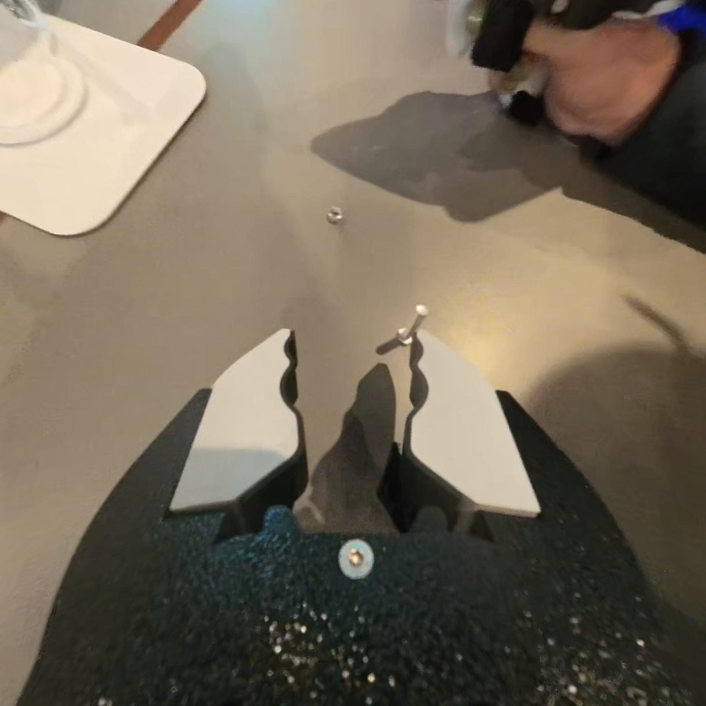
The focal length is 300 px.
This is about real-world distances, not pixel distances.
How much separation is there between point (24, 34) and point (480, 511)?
443 mm

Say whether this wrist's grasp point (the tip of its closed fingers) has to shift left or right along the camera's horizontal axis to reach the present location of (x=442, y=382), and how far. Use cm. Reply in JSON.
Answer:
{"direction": "right", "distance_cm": 2.8}

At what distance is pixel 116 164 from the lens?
209mm

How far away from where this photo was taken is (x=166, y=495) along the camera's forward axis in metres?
0.062

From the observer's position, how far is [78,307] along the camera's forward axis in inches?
7.32

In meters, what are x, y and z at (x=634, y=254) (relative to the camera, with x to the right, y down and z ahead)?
(0.186, -0.065, 0.195)

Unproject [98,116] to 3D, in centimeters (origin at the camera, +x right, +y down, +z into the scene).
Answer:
(-18.9, -17.5, 22.0)

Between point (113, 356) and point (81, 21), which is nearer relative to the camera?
point (113, 356)

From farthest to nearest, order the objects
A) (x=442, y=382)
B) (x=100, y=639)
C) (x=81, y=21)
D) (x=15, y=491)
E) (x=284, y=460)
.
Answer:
(x=81, y=21) > (x=15, y=491) > (x=442, y=382) > (x=284, y=460) > (x=100, y=639)

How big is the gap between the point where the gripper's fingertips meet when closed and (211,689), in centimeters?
12.0

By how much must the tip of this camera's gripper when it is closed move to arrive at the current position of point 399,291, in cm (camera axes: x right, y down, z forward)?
(2.9, -3.1, 4.6)

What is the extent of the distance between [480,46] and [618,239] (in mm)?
146

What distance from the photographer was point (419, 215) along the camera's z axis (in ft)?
0.668

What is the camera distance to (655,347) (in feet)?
0.589

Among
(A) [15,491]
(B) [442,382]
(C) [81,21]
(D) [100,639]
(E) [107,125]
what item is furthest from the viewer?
(C) [81,21]

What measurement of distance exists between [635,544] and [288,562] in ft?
0.650

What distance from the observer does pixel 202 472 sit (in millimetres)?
67

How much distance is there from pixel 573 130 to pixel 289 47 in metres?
0.229

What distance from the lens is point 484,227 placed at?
201mm

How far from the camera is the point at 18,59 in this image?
227 mm

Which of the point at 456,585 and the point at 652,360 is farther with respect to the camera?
the point at 652,360

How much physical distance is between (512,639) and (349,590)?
24 millimetres

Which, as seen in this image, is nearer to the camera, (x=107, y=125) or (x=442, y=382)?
(x=442, y=382)

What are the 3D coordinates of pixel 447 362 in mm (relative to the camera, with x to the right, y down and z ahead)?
(33, 3, 105)

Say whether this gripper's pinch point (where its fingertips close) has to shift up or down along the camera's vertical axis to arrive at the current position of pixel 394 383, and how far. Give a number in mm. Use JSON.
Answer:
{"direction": "down", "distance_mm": 27}

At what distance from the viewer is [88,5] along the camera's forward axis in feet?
0.838

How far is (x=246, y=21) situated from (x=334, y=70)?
0.094m
